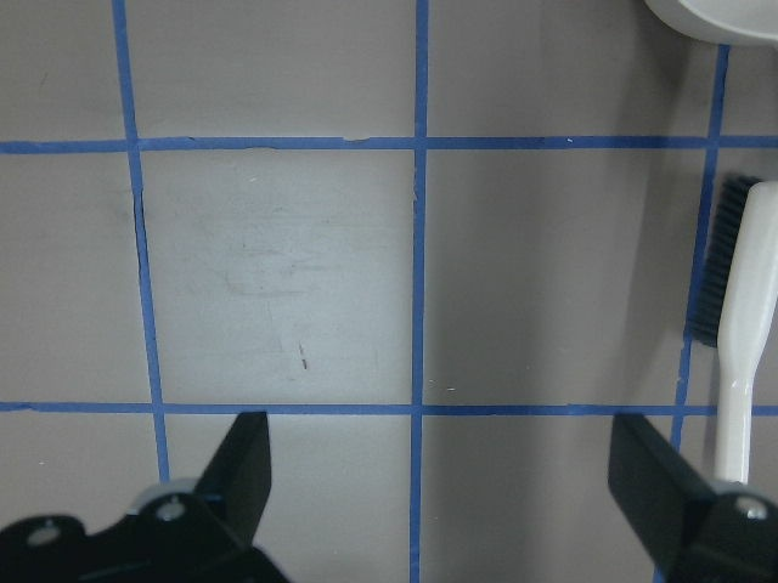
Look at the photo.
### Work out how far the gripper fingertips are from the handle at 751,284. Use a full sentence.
Measured at the fingertips, my distance to the handle at 751,284 is 38.1 cm.

